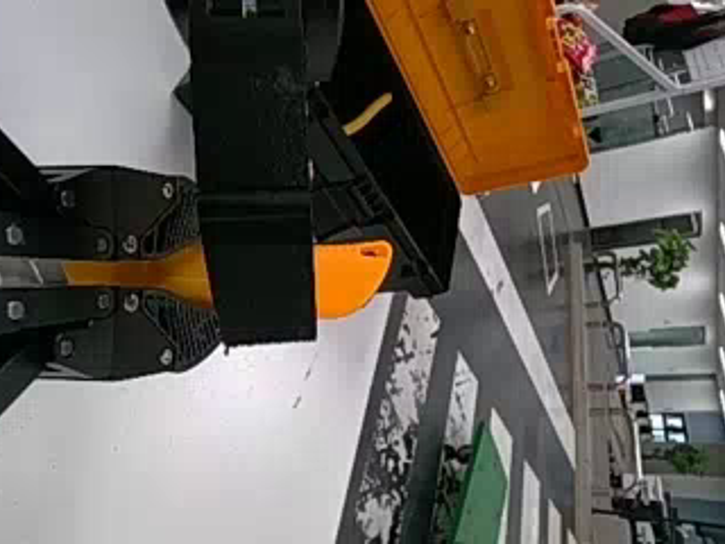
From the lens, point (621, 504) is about 625.5 cm away.
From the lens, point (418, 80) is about 63.0 cm away.
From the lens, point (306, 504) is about 55.5 cm away.
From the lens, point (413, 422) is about 239.5 cm away.
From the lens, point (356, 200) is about 50.4 cm away.
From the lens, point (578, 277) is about 762.7 cm away.
